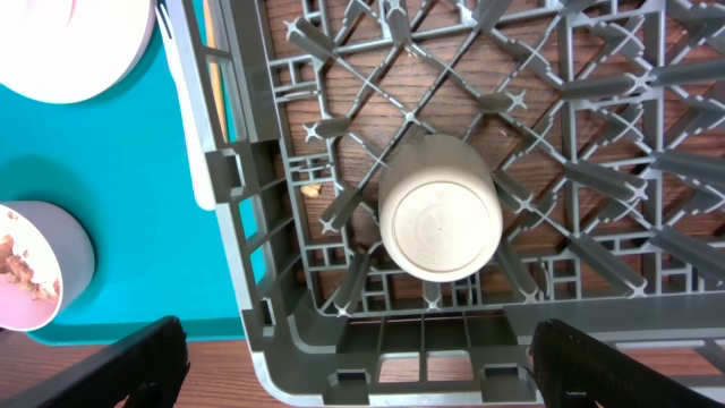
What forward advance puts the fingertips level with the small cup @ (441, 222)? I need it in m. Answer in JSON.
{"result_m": 0.079}
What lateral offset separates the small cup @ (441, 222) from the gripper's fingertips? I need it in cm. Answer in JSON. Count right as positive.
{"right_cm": 3.7}
